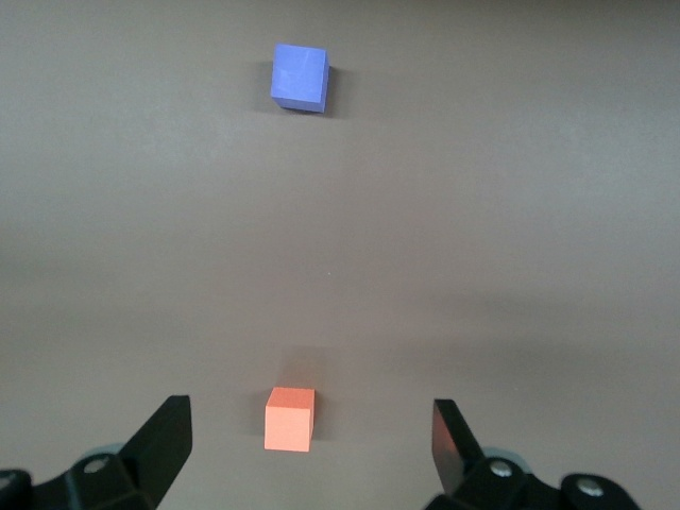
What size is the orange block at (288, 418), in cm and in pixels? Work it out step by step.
True size ≈ 8.1 cm
Edges: (287, 449), (291, 388)
Apparent size = √((291 − 287)² + (449 − 388)²) = 61 px
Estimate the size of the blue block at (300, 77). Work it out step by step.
True size ≈ 6.6 cm
Edges: (272, 75), (328, 80)
Apparent size = √((328 − 272)² + (80 − 75)²) = 56 px
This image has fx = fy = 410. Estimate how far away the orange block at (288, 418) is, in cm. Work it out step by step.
Depth = focal length × true size ÷ apparent size = 410 × 8.1 ÷ 61 = 54.4 cm
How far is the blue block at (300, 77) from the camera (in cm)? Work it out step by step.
Depth = focal length × true size ÷ apparent size = 410 × 6.6 ÷ 56 = 48.3 cm
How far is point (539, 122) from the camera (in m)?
0.536
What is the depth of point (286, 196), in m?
0.558
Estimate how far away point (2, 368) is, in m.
0.607
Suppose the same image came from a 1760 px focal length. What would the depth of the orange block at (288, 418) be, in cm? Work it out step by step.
Depth = focal length × true size ÷ apparent size = 1760 × 8.1 ÷ 61 = 233.7 cm
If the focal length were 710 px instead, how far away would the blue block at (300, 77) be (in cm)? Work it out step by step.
Depth = focal length × true size ÷ apparent size = 710 × 6.6 ÷ 56 = 83.7 cm
